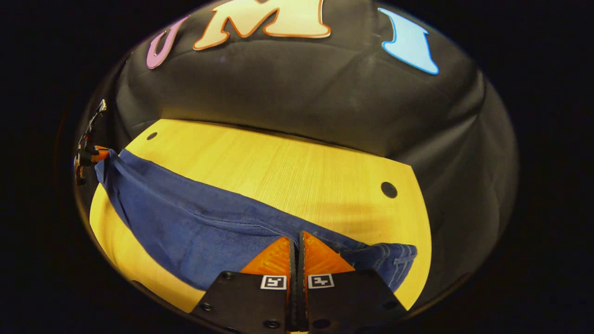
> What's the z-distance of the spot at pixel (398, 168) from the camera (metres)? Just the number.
0.399
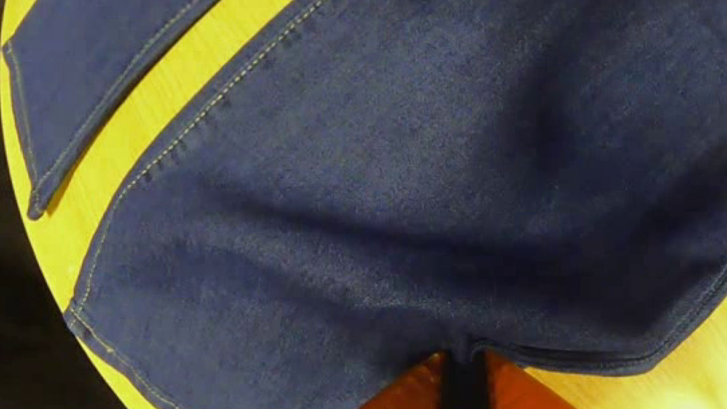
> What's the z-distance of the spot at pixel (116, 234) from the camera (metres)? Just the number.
0.176
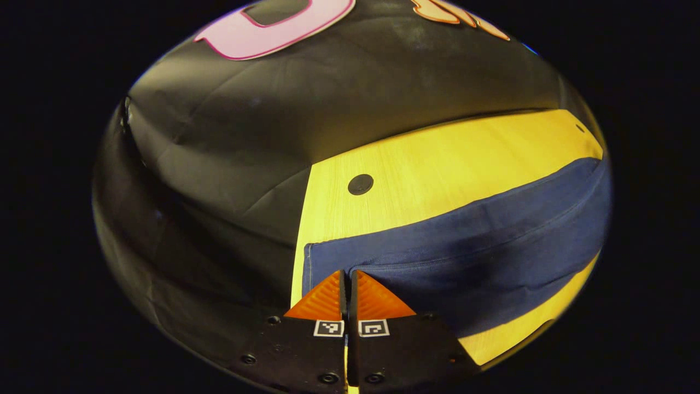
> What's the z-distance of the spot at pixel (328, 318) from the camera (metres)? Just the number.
0.067
